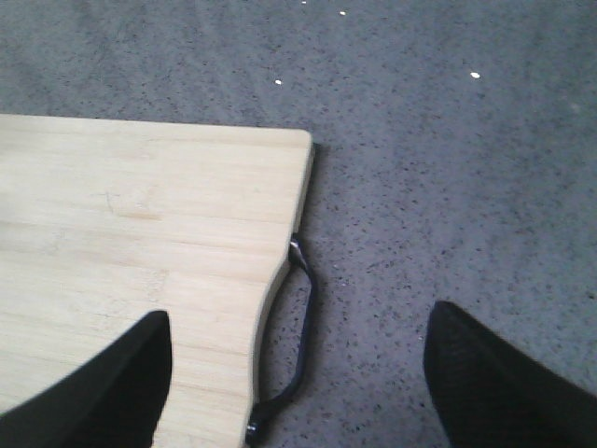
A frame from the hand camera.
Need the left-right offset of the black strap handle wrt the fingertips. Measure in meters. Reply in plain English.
Maybe 0.017m to the left.
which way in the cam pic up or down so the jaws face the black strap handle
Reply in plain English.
Down, in the image.
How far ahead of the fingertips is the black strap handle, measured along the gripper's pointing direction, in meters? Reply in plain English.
0.075m ahead.
